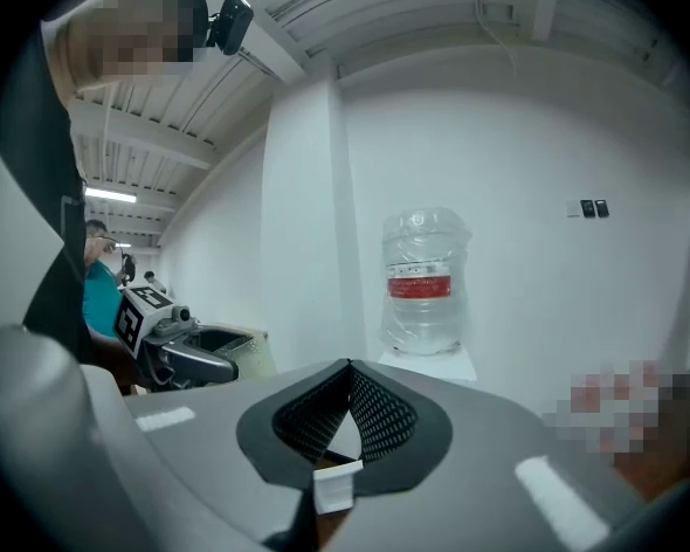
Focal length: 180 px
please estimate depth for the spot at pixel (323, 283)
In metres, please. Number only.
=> 0.815
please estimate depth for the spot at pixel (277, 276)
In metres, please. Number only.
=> 0.952
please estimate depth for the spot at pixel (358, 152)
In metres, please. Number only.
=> 0.962
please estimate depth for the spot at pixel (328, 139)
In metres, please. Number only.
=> 0.819
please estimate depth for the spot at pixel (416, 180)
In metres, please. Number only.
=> 0.817
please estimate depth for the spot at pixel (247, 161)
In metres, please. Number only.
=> 1.453
